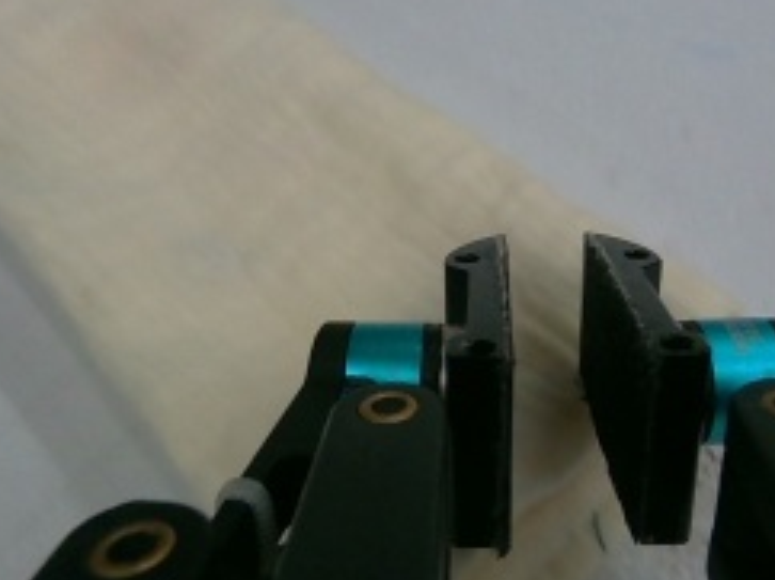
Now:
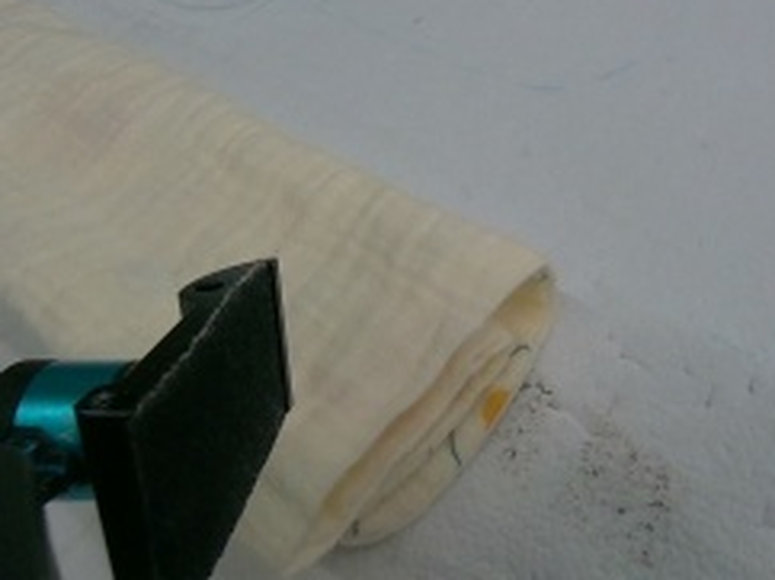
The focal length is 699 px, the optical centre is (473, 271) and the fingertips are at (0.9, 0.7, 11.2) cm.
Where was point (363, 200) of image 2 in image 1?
[493, 193]
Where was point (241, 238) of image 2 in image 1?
[332, 222]
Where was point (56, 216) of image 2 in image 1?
[110, 166]
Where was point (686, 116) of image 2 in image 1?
out of view
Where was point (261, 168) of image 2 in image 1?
[361, 128]
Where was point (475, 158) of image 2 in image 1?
[622, 134]
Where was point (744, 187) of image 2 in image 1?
out of view
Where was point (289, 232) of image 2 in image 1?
[394, 223]
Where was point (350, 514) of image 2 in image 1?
out of view
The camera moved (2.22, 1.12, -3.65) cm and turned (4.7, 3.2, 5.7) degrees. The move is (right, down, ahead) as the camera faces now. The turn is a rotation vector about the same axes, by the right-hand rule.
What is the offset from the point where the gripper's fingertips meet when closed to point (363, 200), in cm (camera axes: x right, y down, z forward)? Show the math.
Match in image 1: (493, 193)
Lens distortion: small
With the camera's turn undone = (493, 193) rotated by (-4.7, -3.2, -5.7) degrees = (449, 251)
Disparity in x = 449 - 363 = 86 px
Pixels from centre = 449 - 473 = -24 px
Depth = (focal length * move right - pixels from centre * move ahead) / disparity = (699 * 2.22 - (-24) * (-3.65)) / 86 = (1551.78 - 87.6) / 86 = 1464.18 / 86 = 17.0 cm
Right of the camera = (x - centre x) * depth / focal length = (363 - 473) * 17.0 / 699 = -2.7 cm
Down from the camera = (y - centre y) * depth / focal length = (200 - 271) * 17.0 / 699 = -1.7 cm
Offset = (right, down, depth) - fingertips = (-2.7, -1.7, 17.0) - (0.9, 0.7, 11.2) = (-3.6, -2.4, 5.8) cm
Between the fingers? no
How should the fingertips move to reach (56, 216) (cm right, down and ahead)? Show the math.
Match in image 1: (110, 166)
Lens distortion: small
With the camera's turn undone = (110, 166) rotated by (-4.7, -3.2, -5.7) degrees = (56, 261)
Disparity in y = 261 - 216 = 45 px
Pixels from centre = 261 - 271 = -10 px
Depth = (focal length * move down - pixels from centre * move ahead) / disparity = (699 * 1.12 - (-10) * (-3.65)) / 45 = (782.88 - 36.5) / 45 = 746.38 / 45 = 16.6 cm
Right of the camera = (x - centre x) * depth / focal length = (56 - 473) * 16.6 / 699 = -9.9 cm
Down from the camera = (y - centre y) * depth / focal length = (216 - 271) * 16.6 / 699 = -1.3 cm
Offset = (right, down, depth) - fingertips = (-9.9, -1.3, 16.6) - (0.9, 0.7, 11.2) = (-10.8, -2.0, 5.4) cm
Between the fingers? no
